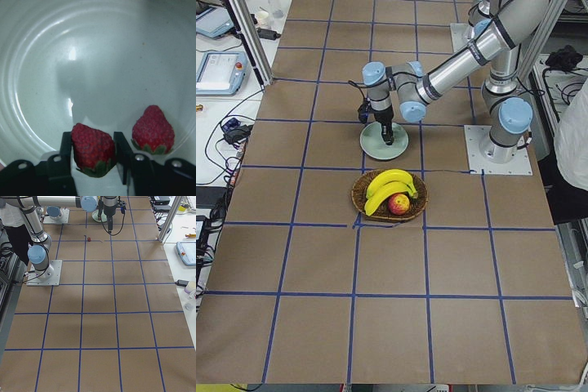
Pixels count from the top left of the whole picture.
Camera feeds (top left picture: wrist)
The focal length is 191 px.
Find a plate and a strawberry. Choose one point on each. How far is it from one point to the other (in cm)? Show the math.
Plate: pixel (97, 77), depth ~ 14.6 cm
Strawberry: pixel (93, 148), depth ~ 13.1 cm
Gap across the image ~ 5.0 cm
Depth gap = 14.6 - 13.1 = 1.5 cm
Total distance = sqrt(gap across the image**2 + depth gap**2) = sqrt(5.0**2 + 1.5**2) = 5.2 cm
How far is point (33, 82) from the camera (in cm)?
15.4
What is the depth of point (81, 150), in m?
0.132
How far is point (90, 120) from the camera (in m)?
0.163
